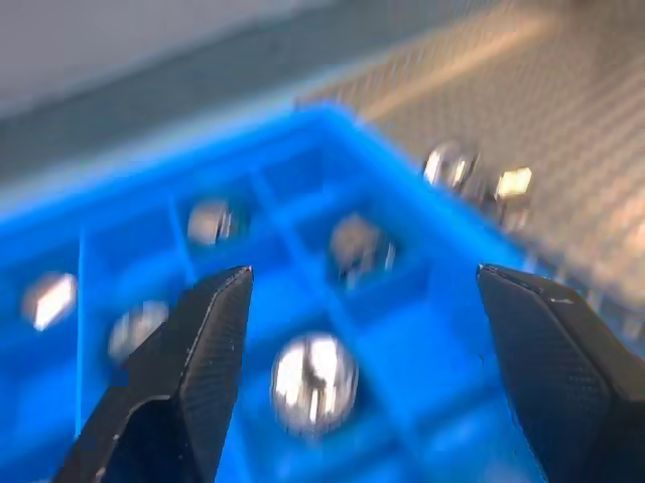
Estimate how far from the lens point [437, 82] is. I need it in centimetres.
39.0 cm

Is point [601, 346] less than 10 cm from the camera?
Yep

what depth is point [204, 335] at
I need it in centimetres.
6.9 cm

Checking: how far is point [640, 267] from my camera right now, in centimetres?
21.0 cm

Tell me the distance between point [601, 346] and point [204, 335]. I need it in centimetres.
6.7 cm

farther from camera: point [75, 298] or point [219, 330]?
Point [75, 298]

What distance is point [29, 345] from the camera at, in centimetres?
18.9 cm

